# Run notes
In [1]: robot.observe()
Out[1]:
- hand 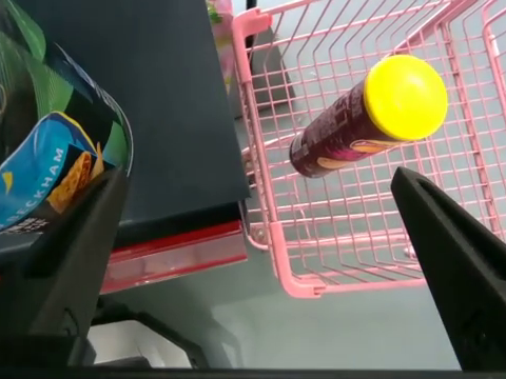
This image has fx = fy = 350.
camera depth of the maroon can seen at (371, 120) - 27.1 centimeters
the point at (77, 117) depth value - 9.4 centimeters
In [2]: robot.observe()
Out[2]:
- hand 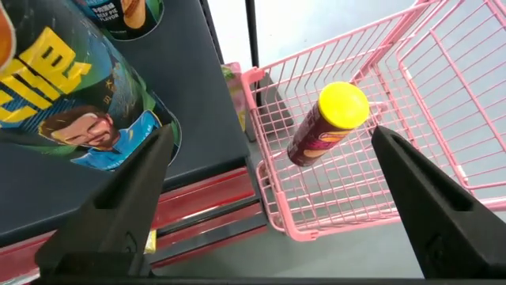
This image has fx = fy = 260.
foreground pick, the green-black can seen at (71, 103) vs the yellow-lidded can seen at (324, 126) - the green-black can
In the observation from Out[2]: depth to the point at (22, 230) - 18.4 centimeters
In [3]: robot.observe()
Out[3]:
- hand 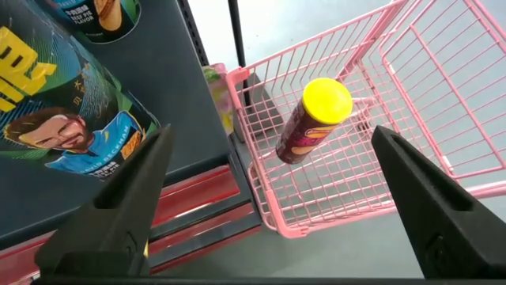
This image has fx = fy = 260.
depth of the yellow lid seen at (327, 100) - 33.7 centimeters
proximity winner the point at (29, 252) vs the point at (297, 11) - the point at (29, 252)
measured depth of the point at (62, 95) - 10.4 centimeters
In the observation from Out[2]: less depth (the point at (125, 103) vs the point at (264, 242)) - the point at (125, 103)
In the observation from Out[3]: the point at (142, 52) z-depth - 22.6 centimeters
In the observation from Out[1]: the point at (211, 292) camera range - 99.4 centimeters
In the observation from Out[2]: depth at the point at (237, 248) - 102.4 centimeters
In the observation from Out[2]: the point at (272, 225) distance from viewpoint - 94.4 centimeters
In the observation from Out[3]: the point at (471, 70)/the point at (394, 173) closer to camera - the point at (394, 173)
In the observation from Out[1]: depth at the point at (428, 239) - 10.2 centimeters
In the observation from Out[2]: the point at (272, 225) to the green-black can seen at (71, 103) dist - 91.5 centimeters
